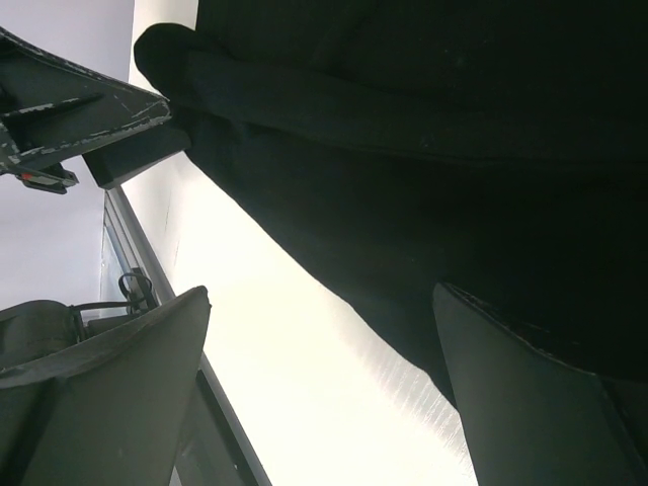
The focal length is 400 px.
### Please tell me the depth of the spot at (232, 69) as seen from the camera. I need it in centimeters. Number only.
23.4

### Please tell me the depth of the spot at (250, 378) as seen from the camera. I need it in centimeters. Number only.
28.1

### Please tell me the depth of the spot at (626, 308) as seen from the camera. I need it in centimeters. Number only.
10.2

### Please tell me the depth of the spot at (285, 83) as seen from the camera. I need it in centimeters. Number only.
20.0

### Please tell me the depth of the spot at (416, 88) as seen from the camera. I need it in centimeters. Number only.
15.1

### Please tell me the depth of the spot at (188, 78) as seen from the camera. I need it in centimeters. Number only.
26.8

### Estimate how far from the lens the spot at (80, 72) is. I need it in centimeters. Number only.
21.2

